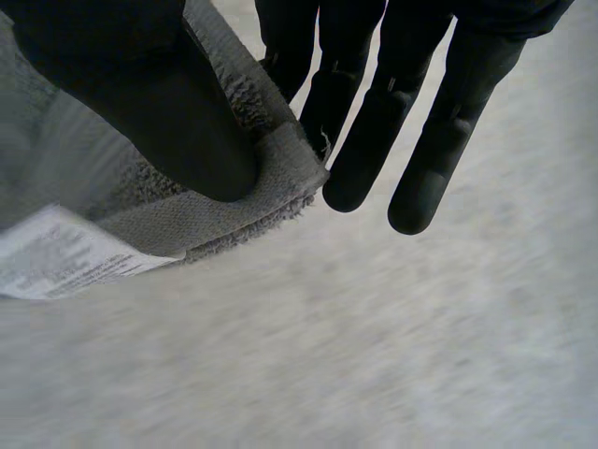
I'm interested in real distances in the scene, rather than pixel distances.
Query: How far do you reckon the point at (221, 287) is from the point at (521, 84)?
Result: ~75.2 cm
Query: Give me the range from the camera to the point at (521, 84).
Result: Close to 78.2 cm.
Query: I want to know how far the point at (229, 381) is from the camera.
Result: Around 49.7 cm.
Query: Find the distance between the point at (536, 168) and the camera.
Result: 77.1 cm or so.
Query: From this vantage point, how far off is the point at (484, 297)?
Result: That's 68.4 cm.
